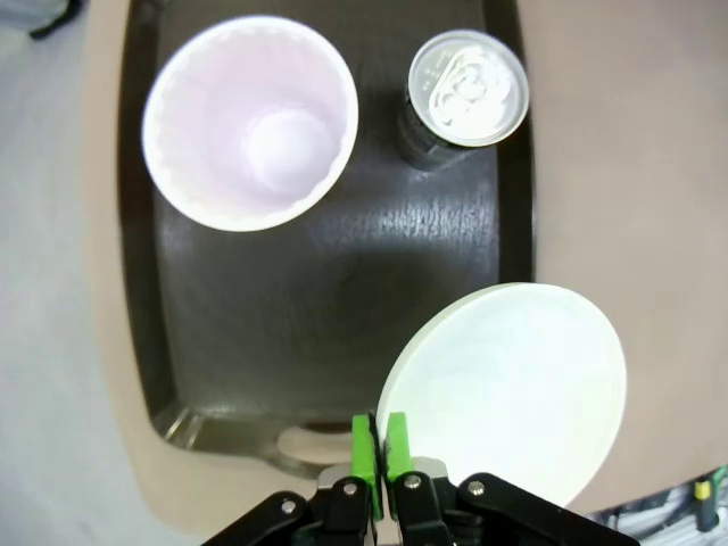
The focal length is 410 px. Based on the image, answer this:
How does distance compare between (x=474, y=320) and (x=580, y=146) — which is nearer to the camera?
(x=474, y=320)

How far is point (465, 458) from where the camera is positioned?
0.163 meters

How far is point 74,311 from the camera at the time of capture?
0.975ft

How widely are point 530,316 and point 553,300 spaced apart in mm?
11

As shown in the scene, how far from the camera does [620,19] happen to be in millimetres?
277

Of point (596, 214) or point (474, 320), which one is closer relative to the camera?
point (474, 320)

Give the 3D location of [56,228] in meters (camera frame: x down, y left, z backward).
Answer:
(-0.044, 0.247, -0.276)

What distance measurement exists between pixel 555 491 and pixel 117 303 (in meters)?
0.314

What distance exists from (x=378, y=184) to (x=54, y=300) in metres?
0.290

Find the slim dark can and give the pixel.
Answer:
(469, 88)

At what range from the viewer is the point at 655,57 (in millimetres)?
286

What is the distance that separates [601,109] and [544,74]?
6.3 cm

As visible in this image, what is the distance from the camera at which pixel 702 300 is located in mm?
336

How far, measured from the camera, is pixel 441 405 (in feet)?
0.519

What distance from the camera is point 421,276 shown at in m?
0.297

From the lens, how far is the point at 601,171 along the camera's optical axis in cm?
30.0

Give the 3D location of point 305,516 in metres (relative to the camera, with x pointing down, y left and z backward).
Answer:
(0.058, 0.012, -0.090)
